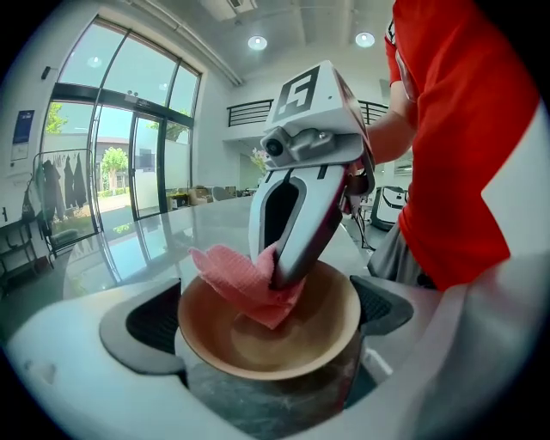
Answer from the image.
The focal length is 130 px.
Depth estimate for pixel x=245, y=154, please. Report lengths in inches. 224.5
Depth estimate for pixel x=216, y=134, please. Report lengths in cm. 384.7
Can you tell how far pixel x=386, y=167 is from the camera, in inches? 129.5
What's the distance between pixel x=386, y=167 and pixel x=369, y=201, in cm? 133.1
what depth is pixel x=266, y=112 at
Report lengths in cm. 372.9
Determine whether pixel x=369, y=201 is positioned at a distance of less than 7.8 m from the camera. Yes.
